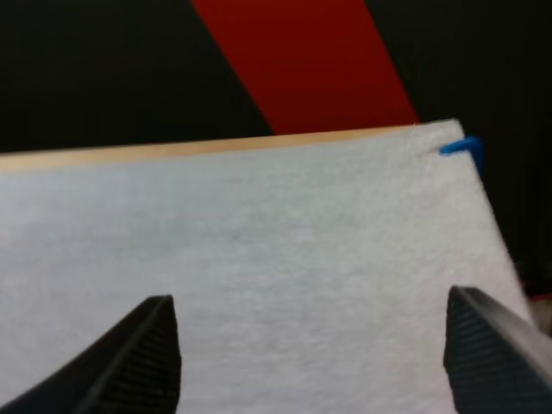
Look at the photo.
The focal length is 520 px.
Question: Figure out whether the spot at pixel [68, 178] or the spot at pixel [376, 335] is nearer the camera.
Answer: the spot at pixel [376, 335]

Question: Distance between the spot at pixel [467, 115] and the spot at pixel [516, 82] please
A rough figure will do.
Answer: approximately 8cm

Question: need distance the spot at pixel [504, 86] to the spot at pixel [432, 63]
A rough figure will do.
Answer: approximately 12cm

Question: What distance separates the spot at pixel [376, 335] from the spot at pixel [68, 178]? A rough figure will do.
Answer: approximately 51cm

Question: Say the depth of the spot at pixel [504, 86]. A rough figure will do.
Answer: approximately 80cm

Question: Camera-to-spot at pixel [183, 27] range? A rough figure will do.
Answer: approximately 77cm

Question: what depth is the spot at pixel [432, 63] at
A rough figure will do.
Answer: approximately 78cm

